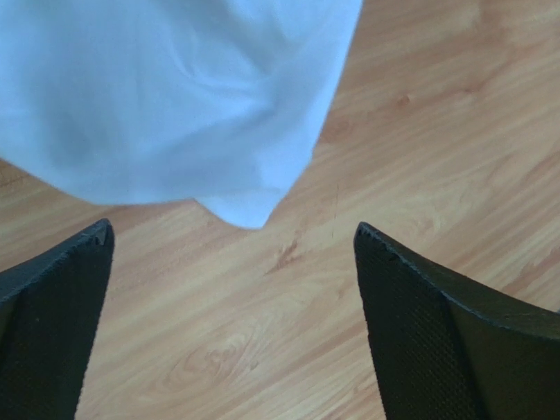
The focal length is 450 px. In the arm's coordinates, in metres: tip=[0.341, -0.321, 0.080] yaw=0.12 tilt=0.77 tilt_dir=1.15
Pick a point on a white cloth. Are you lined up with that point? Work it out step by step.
White cloth: at (122, 48)
Spot straight below the gripper: (196, 205)
Gap right in the picture ~ -0.026 m
Gap up in the picture ~ 0.059 m
Picture right, in the arm's axes = (cos(yaw), sin(yaw)) = (cos(0.12), sin(0.12)) = (0.993, 0.120)
Picture up, in the arm's axes = (-sin(yaw), cos(yaw)) = (-0.120, 0.993)
Move = gap right * picture right + gap up * picture up = -0.026 * (0.993, 0.120) + 0.059 * (-0.120, 0.993) = (-0.033, 0.055) m
New position = tip + move = (0.341, -0.321) + (-0.033, 0.055) = (0.308, -0.266) m
Length of the move = sqrt((-0.033)**2 + 0.055**2) = 0.064 m
Lined up (within 0.02 m)? 0.064 >= 0.02, so no
